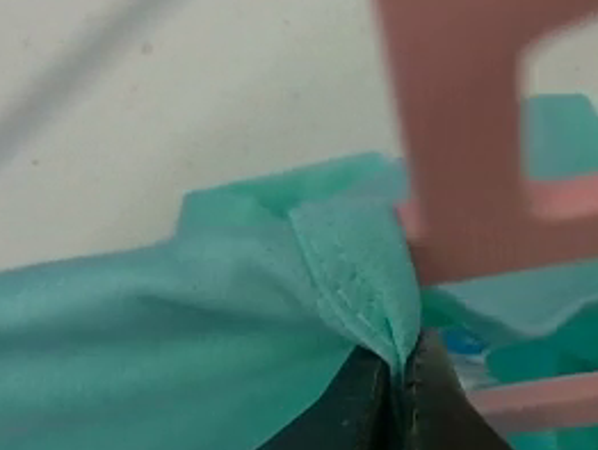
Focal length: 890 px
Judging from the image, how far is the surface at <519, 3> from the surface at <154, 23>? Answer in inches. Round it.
21 in
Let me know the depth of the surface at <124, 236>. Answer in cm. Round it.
56 cm
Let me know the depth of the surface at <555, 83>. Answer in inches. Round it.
20 in
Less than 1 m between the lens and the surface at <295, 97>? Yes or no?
yes
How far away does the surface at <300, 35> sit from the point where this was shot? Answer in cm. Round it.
56 cm
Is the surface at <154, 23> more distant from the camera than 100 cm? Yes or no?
no
